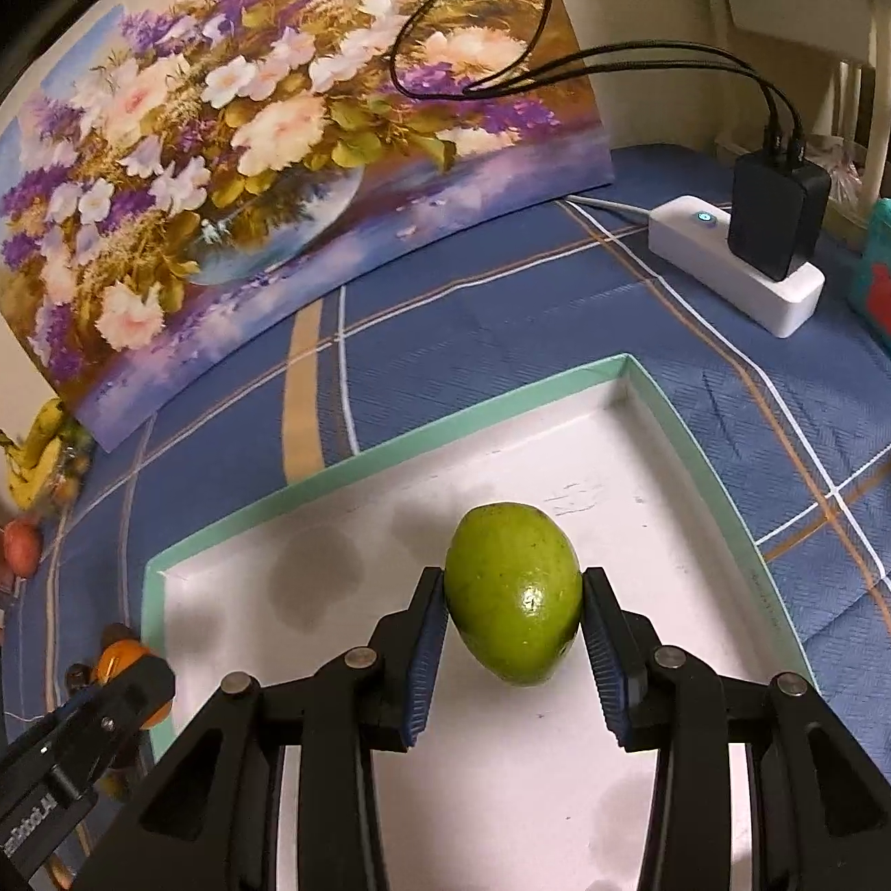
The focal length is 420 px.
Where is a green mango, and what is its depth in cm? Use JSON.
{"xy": [513, 593], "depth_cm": 10.0}
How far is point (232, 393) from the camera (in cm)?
26.9
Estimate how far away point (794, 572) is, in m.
0.14
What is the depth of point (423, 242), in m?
0.30
